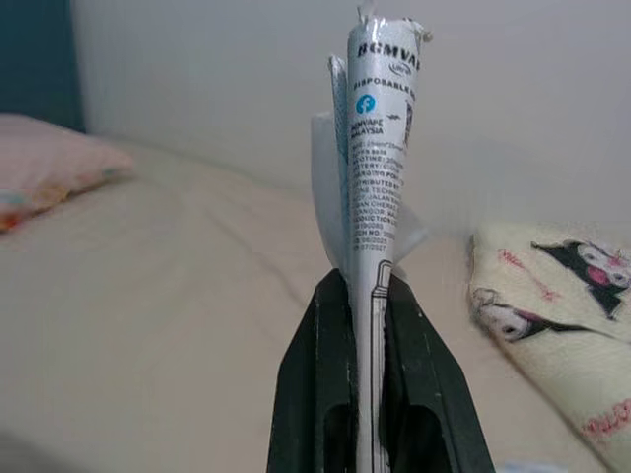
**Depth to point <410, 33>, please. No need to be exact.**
Around 9 centimetres.

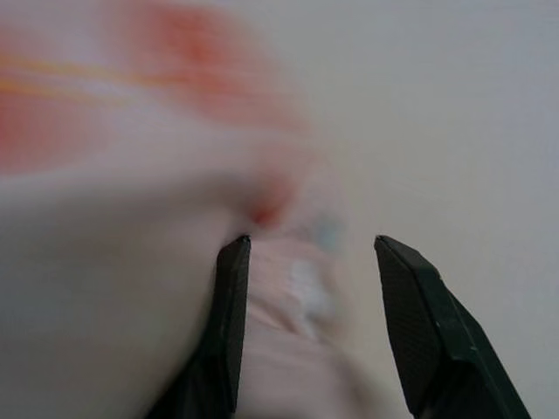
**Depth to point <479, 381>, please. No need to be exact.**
Around 6 centimetres.

